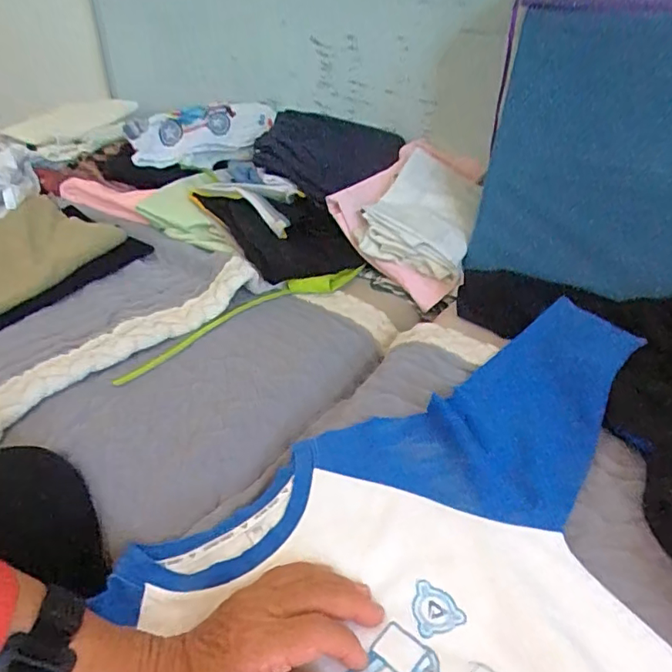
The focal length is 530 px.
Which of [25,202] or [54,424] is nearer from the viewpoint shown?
[54,424]

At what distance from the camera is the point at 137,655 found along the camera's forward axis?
29.3 centimetres

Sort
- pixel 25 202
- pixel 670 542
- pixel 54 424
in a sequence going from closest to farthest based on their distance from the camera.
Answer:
pixel 670 542, pixel 54 424, pixel 25 202

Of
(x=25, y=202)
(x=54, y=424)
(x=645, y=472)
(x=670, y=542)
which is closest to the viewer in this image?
(x=670, y=542)

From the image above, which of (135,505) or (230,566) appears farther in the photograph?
(135,505)

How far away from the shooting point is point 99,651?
11.04 inches

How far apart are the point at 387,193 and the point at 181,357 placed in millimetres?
355

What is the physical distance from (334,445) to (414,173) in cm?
43.2

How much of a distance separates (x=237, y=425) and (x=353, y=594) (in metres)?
0.197

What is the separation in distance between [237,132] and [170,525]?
2.238ft

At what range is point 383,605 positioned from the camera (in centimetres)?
34.0

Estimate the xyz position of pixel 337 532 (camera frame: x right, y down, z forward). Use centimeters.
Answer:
(0.1, 14.0, 37.6)

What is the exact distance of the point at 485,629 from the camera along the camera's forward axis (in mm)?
325

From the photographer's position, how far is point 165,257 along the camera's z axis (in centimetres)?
72.6

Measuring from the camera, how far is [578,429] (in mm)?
450

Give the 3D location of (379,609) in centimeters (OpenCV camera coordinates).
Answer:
(2.8, 17.6, 33.7)

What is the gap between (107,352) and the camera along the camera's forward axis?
0.548m

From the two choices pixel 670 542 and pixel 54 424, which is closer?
pixel 670 542

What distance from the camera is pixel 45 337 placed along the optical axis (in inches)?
22.43

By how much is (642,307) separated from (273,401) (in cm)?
38.6

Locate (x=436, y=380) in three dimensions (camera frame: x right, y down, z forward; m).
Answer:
(0.096, 0.042, 0.504)

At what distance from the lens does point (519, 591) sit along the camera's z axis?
33.9cm

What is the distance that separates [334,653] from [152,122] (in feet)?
2.707
